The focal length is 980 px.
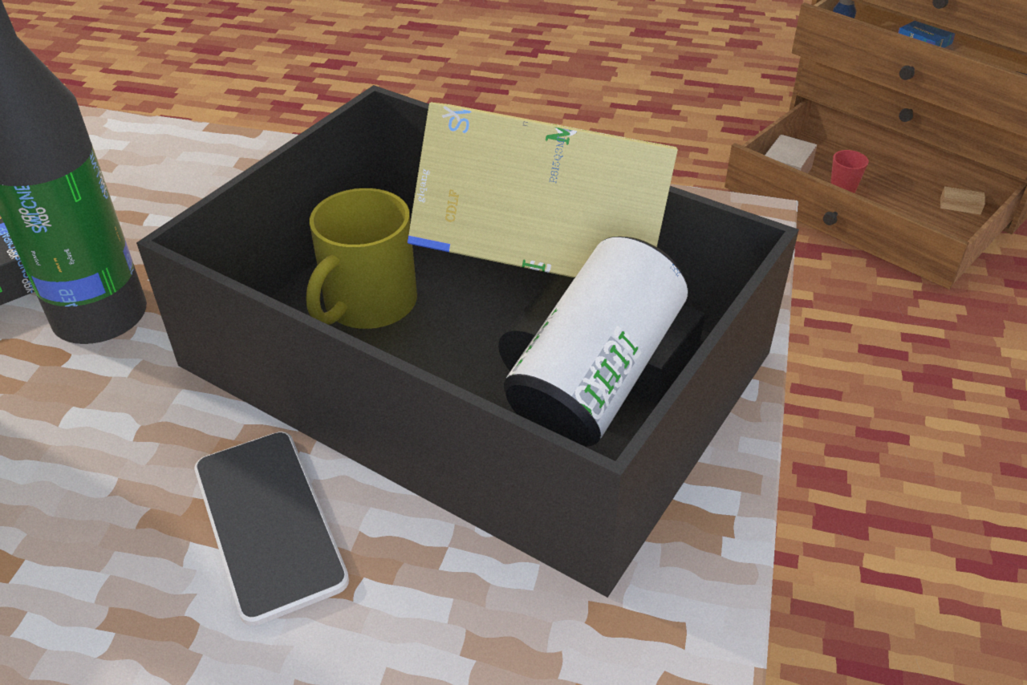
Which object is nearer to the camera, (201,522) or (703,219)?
(201,522)

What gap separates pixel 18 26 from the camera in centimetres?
271.0

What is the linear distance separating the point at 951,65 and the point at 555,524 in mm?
1589

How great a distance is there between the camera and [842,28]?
1934 millimetres

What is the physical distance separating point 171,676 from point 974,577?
1.210 metres

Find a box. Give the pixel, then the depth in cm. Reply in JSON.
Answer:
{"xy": [533, 189], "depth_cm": 65.2}

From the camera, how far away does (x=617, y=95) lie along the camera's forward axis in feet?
7.928

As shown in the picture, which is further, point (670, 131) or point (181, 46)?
point (181, 46)

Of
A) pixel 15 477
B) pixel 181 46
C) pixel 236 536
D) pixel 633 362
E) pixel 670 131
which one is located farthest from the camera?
pixel 181 46

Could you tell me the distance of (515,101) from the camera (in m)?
2.397

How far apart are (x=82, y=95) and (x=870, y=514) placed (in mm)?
2058

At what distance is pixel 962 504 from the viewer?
59.24 inches

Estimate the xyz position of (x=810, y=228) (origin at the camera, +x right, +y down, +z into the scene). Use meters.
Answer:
(0.610, -0.235, 2.017)

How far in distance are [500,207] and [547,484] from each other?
19.5 cm

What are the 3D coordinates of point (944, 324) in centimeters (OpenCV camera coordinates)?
(79.1, -3.3, 180.2)

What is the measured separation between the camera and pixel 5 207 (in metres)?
0.695

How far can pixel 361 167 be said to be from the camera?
0.855m

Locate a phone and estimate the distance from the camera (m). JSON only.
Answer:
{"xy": [269, 528], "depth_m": 0.640}

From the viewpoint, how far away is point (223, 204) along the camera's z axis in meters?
0.728
